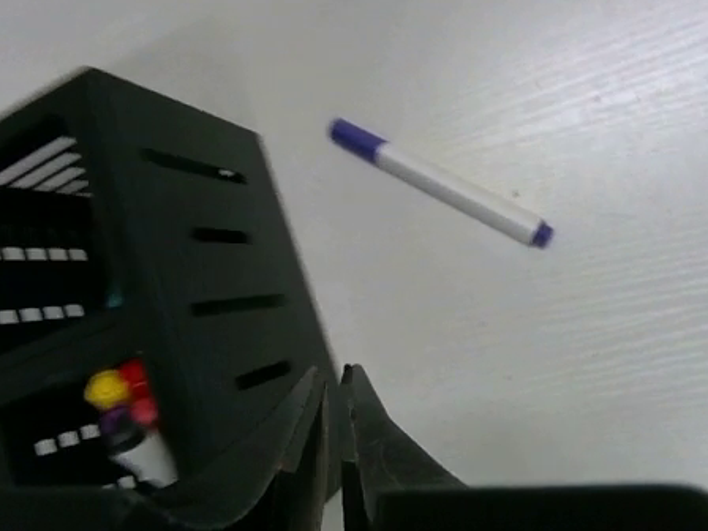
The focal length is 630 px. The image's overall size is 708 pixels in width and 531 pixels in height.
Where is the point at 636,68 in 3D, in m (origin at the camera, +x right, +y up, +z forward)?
(0.125, 0.087, 0.280)

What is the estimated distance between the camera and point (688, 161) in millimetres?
273

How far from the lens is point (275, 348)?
0.275 m

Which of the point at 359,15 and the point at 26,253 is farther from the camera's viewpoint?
the point at 359,15

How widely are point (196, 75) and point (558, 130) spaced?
19.9 cm

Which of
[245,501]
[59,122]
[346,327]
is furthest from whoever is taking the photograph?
[346,327]

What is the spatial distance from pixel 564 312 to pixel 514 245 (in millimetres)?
39

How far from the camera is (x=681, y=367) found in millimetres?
274

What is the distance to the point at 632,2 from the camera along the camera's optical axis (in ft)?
0.920

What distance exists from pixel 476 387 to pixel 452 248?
0.069m

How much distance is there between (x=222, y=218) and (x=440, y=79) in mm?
127

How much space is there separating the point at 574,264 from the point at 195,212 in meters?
0.171

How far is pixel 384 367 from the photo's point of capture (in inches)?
12.58

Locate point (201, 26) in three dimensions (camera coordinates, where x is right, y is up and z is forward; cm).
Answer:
(-8.5, 13.3, 35.5)

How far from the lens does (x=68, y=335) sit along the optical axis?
226mm

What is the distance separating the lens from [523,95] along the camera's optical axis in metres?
0.296

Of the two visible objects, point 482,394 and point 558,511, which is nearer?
point 558,511

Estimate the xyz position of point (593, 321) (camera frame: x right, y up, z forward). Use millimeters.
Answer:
(110, -26, 286)

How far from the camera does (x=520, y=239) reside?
0.967ft

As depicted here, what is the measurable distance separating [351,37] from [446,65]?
5.3 cm

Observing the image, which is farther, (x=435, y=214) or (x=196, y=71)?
(x=196, y=71)

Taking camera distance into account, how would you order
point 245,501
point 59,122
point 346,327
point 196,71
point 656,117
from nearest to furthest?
1. point 245,501
2. point 59,122
3. point 656,117
4. point 346,327
5. point 196,71

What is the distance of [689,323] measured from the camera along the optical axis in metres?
0.273
